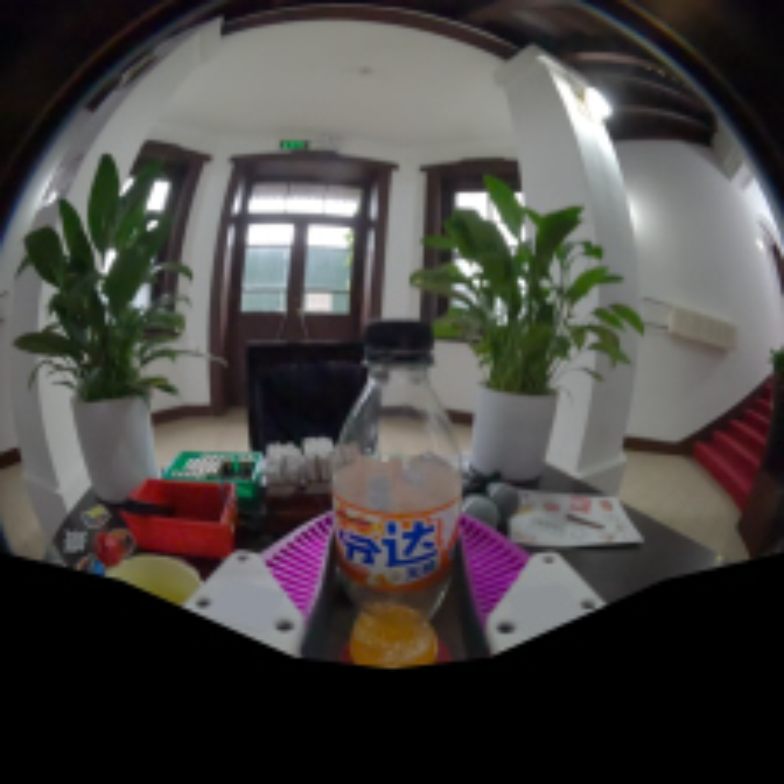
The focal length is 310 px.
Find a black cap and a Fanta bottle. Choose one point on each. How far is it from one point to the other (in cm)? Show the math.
Black cap: at (386, 341), depth ~ 10.3 cm
Fanta bottle: at (397, 463), depth ~ 9.8 cm
Difference across the image ~ 4.1 cm
Depth difference = 10.3 - 9.8 = 0.5 cm
Total distance = sqrt(difference across the image**2 + depth difference**2) = sqrt(4.1**2 + 0.5**2) = 4.1 cm
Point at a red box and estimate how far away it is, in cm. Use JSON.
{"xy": [201, 523], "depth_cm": 24.5}
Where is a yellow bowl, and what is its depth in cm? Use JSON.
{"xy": [173, 582], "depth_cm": 13.3}
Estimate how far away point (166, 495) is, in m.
0.298
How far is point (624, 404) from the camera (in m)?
1.159
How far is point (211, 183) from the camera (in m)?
2.499
